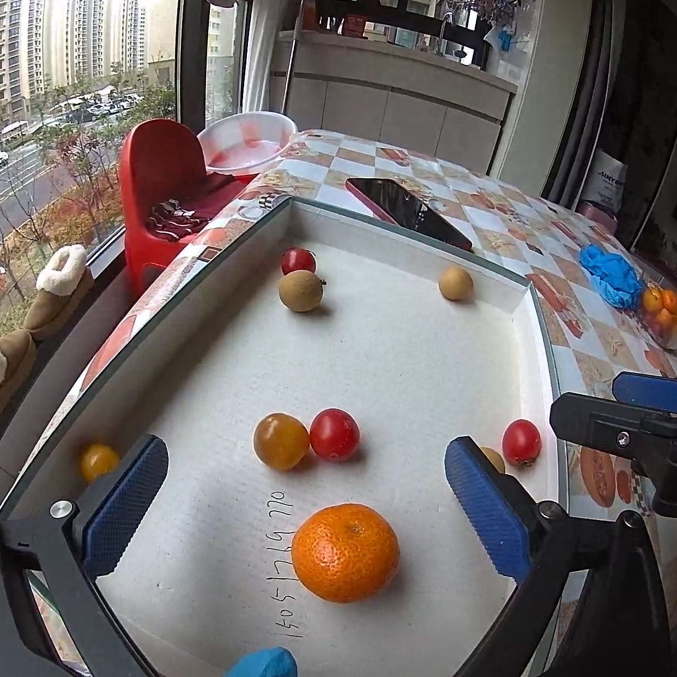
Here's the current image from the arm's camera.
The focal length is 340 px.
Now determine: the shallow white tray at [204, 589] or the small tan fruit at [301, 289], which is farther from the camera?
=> the small tan fruit
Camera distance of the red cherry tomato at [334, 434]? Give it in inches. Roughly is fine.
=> 5 in
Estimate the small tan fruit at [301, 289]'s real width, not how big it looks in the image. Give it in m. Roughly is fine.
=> 0.03 m
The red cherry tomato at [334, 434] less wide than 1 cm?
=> no
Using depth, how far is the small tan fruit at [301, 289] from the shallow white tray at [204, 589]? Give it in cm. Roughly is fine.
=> 16 cm
